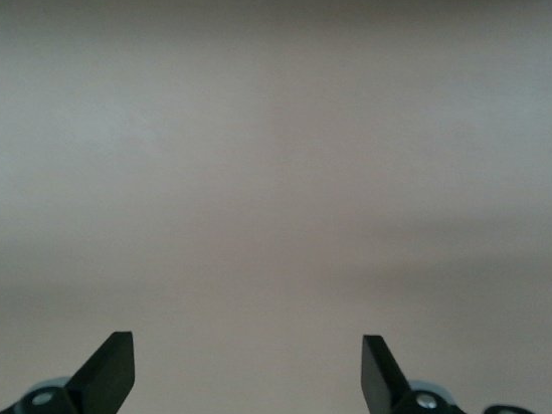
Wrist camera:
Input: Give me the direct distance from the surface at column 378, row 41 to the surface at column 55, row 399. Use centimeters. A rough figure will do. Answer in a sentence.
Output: In the real scene, the surface at column 378, row 41 and the surface at column 55, row 399 are separated by 57 centimeters, point to point.
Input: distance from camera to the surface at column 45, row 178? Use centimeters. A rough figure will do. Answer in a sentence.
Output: The surface at column 45, row 178 appears at a camera distance of 60 centimeters.
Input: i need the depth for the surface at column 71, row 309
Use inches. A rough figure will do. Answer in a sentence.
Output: Relative to the camera, the surface at column 71, row 309 sits at a depth of 25 inches.
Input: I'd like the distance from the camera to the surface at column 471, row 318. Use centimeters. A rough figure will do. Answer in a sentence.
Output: The distance between the lens and the surface at column 471, row 318 is 59 centimeters.
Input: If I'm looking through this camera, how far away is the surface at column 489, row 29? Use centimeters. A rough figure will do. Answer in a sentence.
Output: Relative to the camera, the surface at column 489, row 29 sits at a depth of 54 centimeters.
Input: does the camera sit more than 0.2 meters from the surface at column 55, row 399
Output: no
